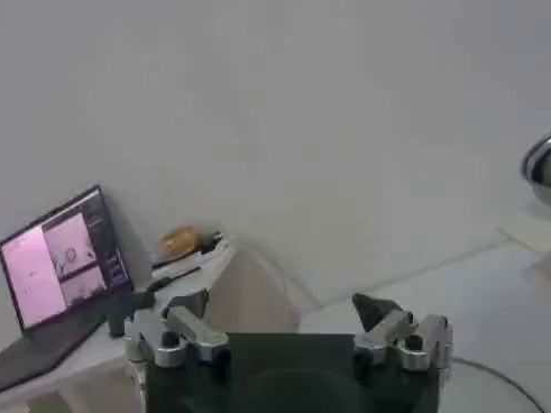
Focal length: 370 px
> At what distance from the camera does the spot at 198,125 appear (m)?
around 0.743 metres
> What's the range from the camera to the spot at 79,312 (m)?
around 0.818 metres
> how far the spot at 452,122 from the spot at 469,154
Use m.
around 0.063 metres
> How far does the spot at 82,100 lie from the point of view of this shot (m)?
around 0.783 metres
